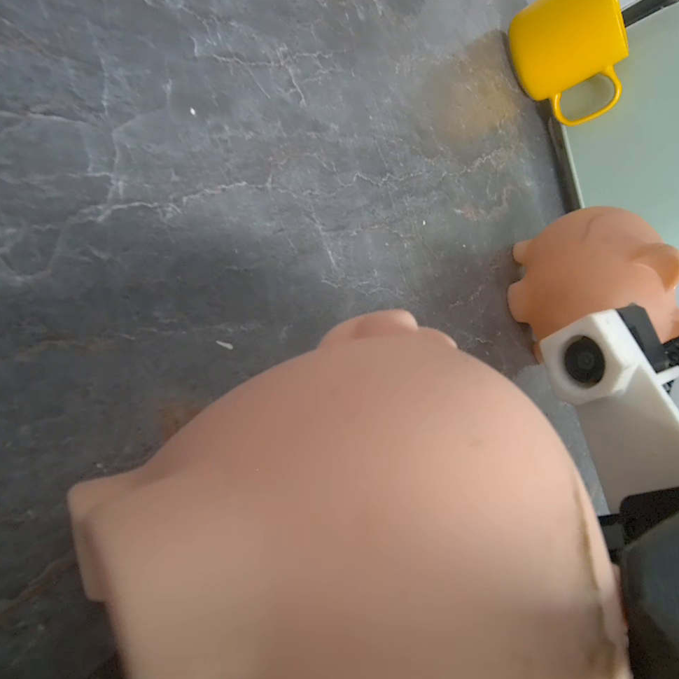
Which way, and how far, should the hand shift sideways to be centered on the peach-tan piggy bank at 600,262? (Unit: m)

My estimate is 0.125 metres to the right.

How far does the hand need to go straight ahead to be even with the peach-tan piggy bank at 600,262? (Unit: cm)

The peach-tan piggy bank at 600,262: 22.9 centimetres.

